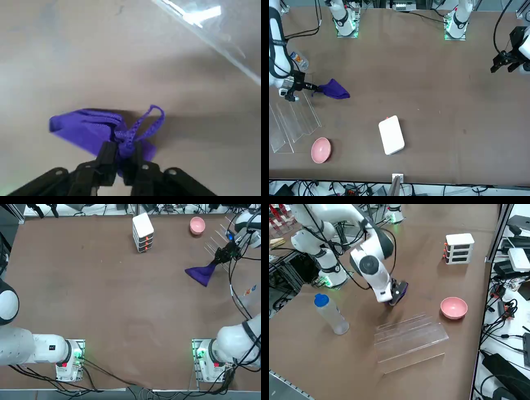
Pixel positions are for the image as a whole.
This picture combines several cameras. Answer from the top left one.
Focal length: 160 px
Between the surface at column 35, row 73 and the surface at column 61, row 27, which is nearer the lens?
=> the surface at column 61, row 27
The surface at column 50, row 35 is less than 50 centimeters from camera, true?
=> yep
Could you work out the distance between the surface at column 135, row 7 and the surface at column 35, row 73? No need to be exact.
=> around 22 centimeters
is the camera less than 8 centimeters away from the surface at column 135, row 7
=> nope
